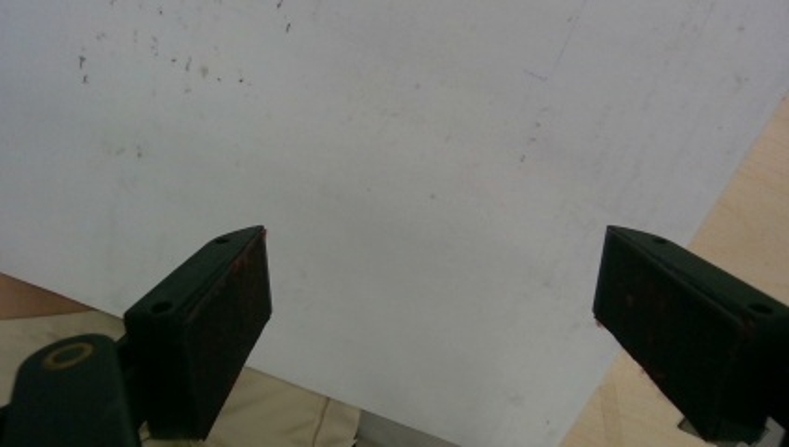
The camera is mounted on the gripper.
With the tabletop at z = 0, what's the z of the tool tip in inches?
I'd estimate 5.2 in.
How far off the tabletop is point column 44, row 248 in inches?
It's 0.0 in up.
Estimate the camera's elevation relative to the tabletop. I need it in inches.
The camera is at 9.5 in.
